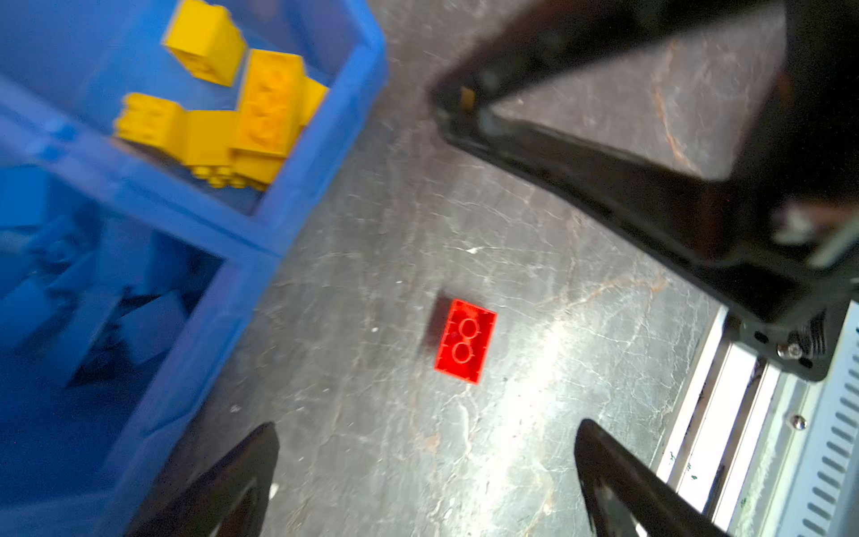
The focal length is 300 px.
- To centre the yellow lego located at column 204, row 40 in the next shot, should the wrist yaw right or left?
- left
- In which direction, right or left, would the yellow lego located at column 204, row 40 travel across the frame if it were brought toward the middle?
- right
